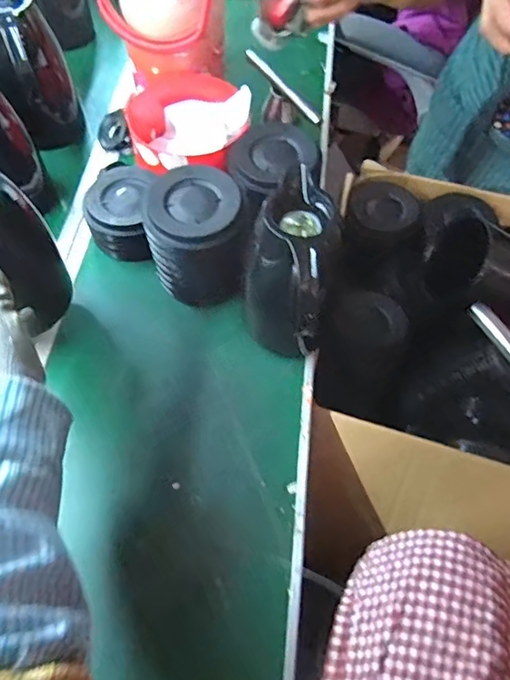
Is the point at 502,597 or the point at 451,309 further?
the point at 451,309

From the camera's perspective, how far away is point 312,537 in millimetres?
699

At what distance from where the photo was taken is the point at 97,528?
0.527m

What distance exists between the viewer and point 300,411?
609 mm

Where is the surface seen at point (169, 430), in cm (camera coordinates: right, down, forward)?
(-10.1, 10.6, 60.0)

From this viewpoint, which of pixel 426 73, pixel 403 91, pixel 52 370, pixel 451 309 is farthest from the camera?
pixel 403 91

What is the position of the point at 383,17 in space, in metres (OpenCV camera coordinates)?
(0.271, -0.677, 1.072)

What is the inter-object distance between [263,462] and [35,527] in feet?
0.969

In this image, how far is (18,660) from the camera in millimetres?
271

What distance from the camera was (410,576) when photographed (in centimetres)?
47.4

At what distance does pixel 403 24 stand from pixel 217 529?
3.574 ft

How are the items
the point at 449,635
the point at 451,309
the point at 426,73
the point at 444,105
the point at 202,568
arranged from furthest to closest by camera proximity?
the point at 426,73
the point at 444,105
the point at 451,309
the point at 202,568
the point at 449,635

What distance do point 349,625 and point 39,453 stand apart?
32.9 cm

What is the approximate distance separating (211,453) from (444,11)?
1016mm

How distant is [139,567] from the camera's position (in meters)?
0.518

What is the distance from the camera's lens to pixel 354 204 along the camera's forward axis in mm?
841

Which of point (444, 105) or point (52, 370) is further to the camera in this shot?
point (444, 105)

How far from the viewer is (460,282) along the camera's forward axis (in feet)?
2.412

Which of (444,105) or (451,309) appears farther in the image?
(444,105)

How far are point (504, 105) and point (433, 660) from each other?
0.706 meters

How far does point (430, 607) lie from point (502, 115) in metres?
0.662

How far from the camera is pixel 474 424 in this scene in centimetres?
71.0

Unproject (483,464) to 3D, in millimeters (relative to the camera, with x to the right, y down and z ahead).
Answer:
(274, 150, 613)
